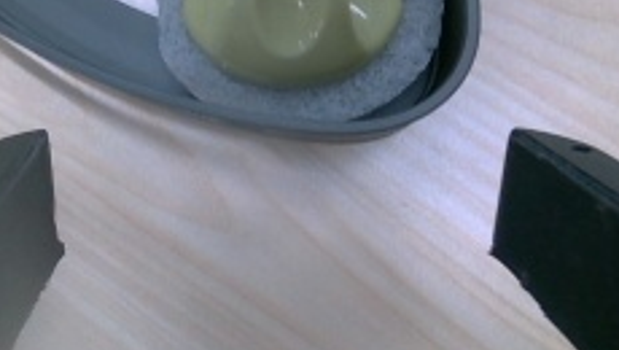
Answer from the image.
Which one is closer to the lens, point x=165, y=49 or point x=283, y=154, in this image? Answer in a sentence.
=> Of point x=165, y=49 and point x=283, y=154, nearest the camera position is point x=165, y=49.
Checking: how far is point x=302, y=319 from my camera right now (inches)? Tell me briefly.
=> The depth at point x=302, y=319 is 7.2 in.
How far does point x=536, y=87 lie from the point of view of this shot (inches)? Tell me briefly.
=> The range from the camera to point x=536, y=87 is 7.3 in.
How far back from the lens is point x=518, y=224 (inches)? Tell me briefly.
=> The depth at point x=518, y=224 is 3.8 in.
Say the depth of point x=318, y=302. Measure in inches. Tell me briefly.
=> In camera coordinates, point x=318, y=302 has a depth of 7.2 in.
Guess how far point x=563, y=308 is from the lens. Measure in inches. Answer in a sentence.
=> Seen from the camera, point x=563, y=308 lies at a depth of 3.5 in.
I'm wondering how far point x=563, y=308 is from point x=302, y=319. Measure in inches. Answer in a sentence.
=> A straight line from point x=302, y=319 to point x=563, y=308 would be 4.1 in long.
